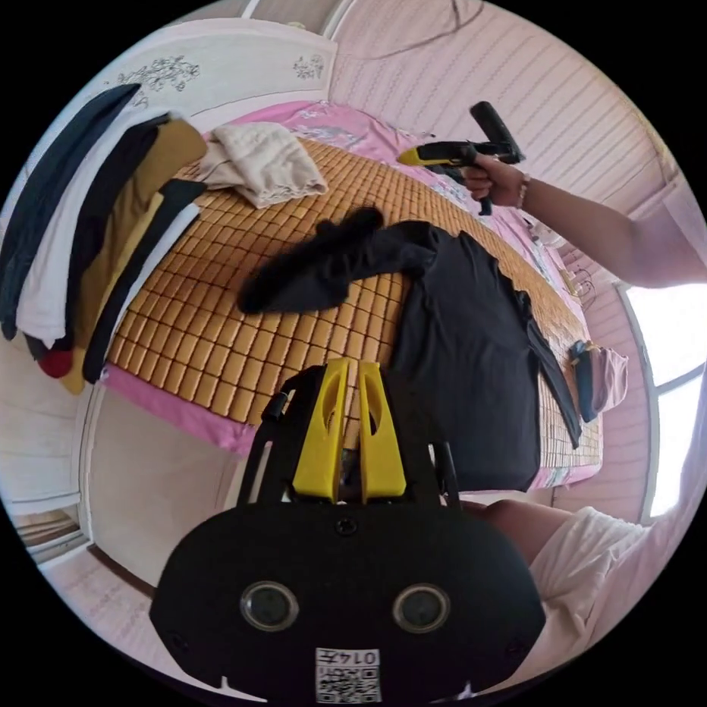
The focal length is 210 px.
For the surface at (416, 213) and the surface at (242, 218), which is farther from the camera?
The surface at (416, 213)
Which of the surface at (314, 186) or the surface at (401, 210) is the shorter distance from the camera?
The surface at (314, 186)
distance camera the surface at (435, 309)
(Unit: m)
Approximately 0.390 m
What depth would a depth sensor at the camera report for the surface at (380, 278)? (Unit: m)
Approximately 0.378 m
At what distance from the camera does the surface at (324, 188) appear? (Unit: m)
Approximately 0.402 m
